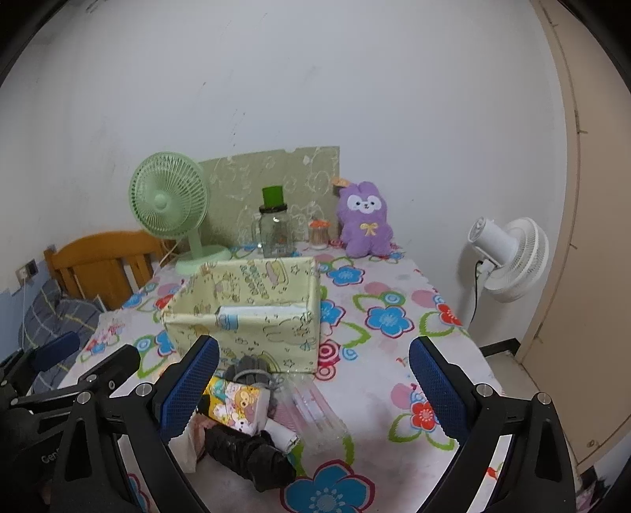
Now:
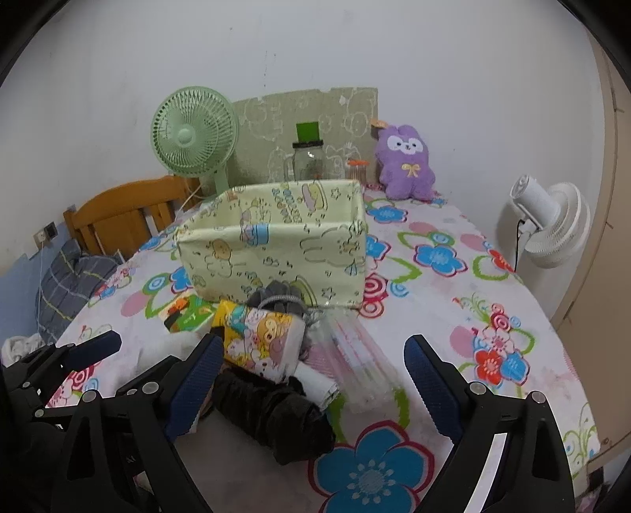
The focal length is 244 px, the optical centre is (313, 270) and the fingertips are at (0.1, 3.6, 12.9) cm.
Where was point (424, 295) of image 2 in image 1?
[371, 357]
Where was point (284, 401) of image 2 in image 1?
[257, 449]
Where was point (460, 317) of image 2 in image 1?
[401, 375]
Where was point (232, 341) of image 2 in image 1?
[216, 405]
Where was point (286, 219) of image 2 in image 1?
[254, 290]
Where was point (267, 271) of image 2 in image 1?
[239, 347]
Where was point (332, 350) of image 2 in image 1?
[293, 408]
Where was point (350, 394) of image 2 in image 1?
[306, 441]
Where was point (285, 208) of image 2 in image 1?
[252, 282]
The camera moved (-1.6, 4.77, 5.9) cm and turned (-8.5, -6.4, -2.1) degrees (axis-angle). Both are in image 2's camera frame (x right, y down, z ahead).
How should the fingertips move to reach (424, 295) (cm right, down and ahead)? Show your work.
Match in image 1: (371, 357)
Lens distortion: too large to triangulate
Estimated depth ≈ 25.5 cm
Right of the camera ≈ 12.5 cm
Down from the camera ≈ 2.9 cm
From the fingertips = (right, down, depth) - fingertips = (12.5, 2.9, 25.5) - (0.1, 3.6, 12.9) = (12.4, -0.7, 12.6) cm
Between the fingers? no
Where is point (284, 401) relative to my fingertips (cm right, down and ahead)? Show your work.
Match in image 1: (257, 449)
Lens distortion: too large to triangulate
Estimated depth ≈ 12.5 cm
Right of the camera ≈ -1.7 cm
Down from the camera ≈ 7.5 cm
From the fingertips = (right, down, depth) - fingertips = (-1.7, 7.5, 12.5) - (0.1, 3.6, 12.9) = (-1.8, 3.9, -0.4) cm
Between the fingers? no
